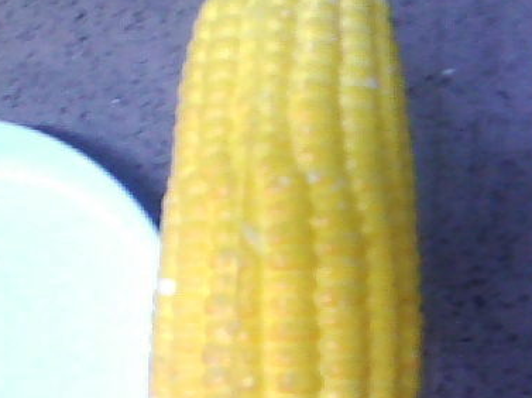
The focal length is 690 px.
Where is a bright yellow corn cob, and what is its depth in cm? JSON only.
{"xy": [285, 386], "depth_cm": 9.9}
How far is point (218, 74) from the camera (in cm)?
11.5
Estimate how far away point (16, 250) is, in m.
0.24
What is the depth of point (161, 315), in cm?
11.1
